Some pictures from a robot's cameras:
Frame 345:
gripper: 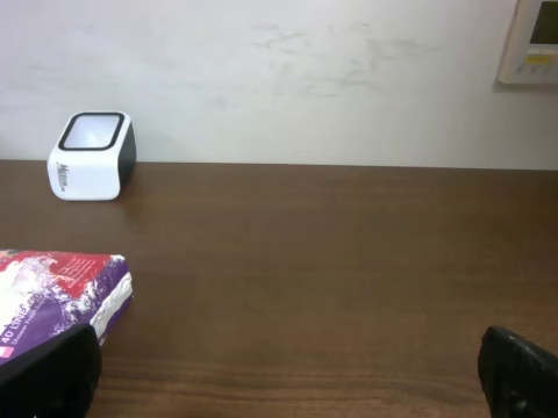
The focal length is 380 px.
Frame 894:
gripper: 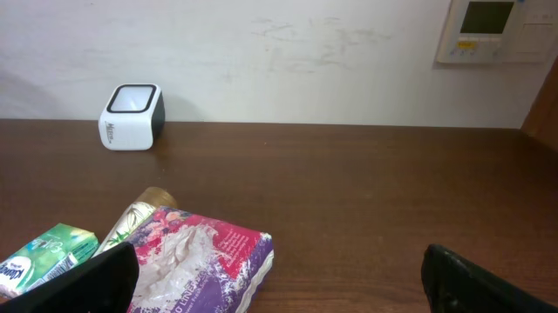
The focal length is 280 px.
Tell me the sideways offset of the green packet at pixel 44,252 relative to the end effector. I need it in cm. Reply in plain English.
I need to move sideways to line up with the green packet at pixel 44,252, and the move is 22.0 centimeters left.
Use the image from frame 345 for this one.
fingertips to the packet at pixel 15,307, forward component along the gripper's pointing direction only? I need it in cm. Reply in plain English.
The remaining forward travel before the fingers are even with the packet at pixel 15,307 is 12.9 centimeters.
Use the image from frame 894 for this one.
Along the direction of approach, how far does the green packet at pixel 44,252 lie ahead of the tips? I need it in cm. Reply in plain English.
Only counting the approach direction, the green packet at pixel 44,252 is forward of the fingertip plane by 12.9 centimeters.
